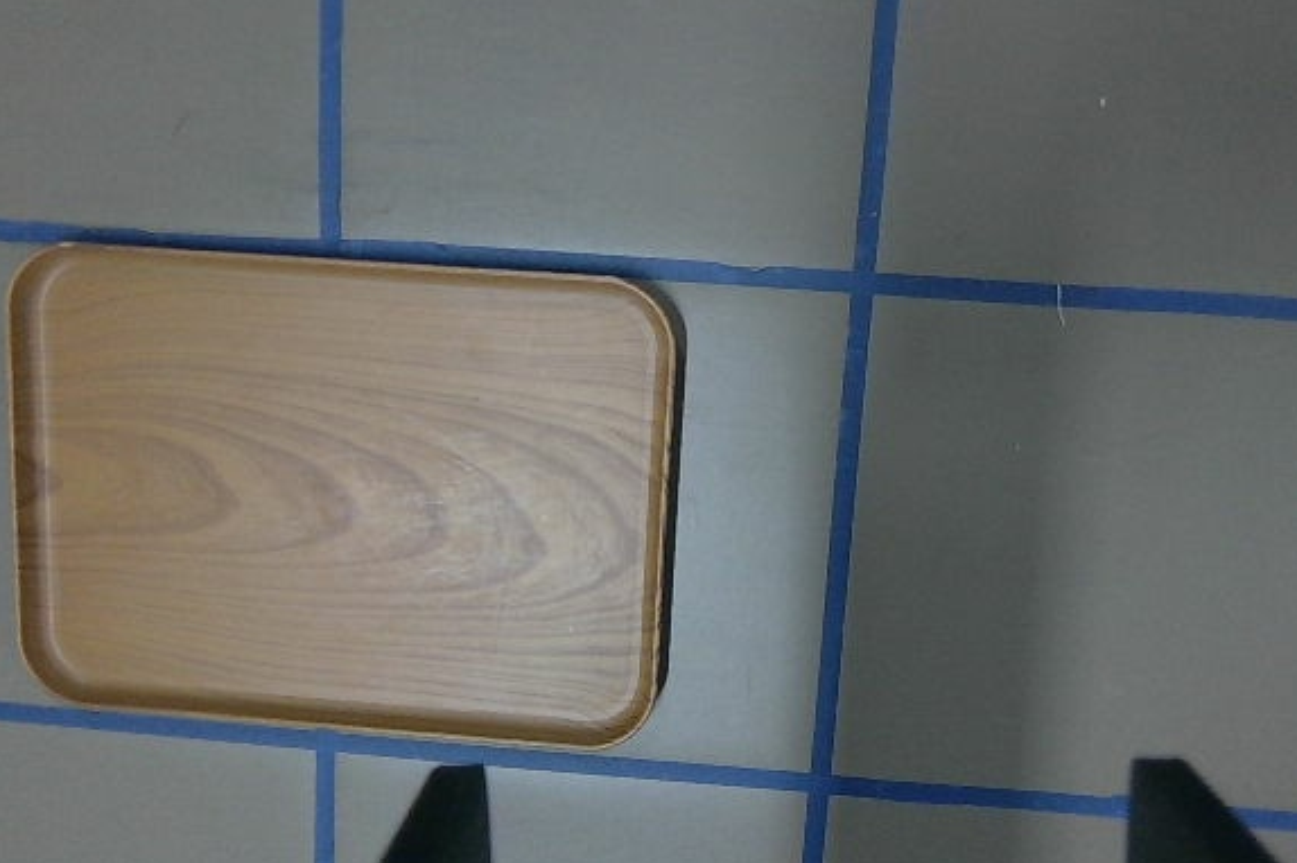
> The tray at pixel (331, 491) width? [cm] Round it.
31 cm.
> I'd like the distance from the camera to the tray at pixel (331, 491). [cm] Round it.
49 cm.
